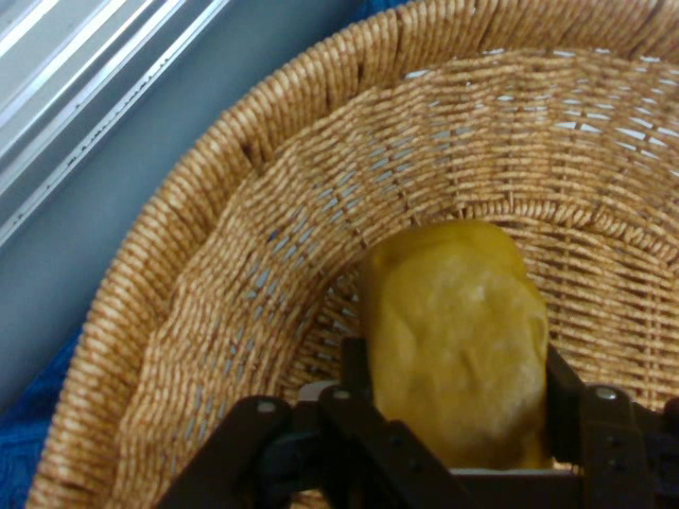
Tell me how far into the scene the yellow pepper near <457, 338> sits, measured from the camera. Roughly is fine. Tell me briefly.
Depth: 151 mm.
Is the distance from the camera to point <141, 349> smaller than the distance from the camera to point <368, 199>? Answer yes or no.
yes
From this vantage point, how far off is point <40, 264>? Roughly is fine. Tell me briefly.
Close to 416 mm.
Distance between point <368, 199> and the yellow pepper near <457, 338> please
Roughly is fine. Tell me briefly.
Roughly 83 mm in a straight line.
What distance is there between point <481, 67> and point <436, 94>? Roughly is fine. Tell me briefly.
16 mm
Camera distance of point <631, 393>? Roughly is fine. Tell me briefly.
Maybe 220 mm.
Measure the straight-line distance from point <141, 349> to point <40, 264>. Roughly is fine. Answer in a sentence.
I'd say 285 mm.
Find the distance between point <631, 393> and point <621, 340>. Roughly is fine. Tell me briefly.
About 18 mm apart.
